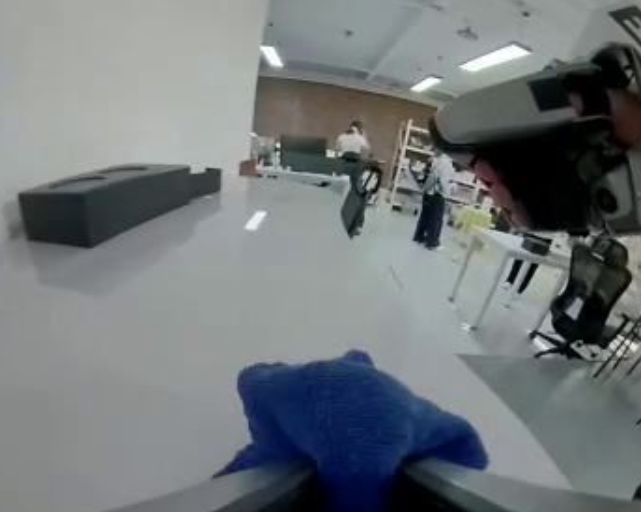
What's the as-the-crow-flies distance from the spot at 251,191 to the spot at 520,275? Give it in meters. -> roughly 3.220 m
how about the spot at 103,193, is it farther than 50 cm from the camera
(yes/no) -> no
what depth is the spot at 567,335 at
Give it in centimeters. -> 169.0 cm or so.
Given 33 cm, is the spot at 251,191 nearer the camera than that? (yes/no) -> no
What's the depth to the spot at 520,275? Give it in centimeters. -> Maybe 277.7 cm.
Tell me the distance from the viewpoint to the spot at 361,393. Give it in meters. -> Its depth is about 0.088 m.
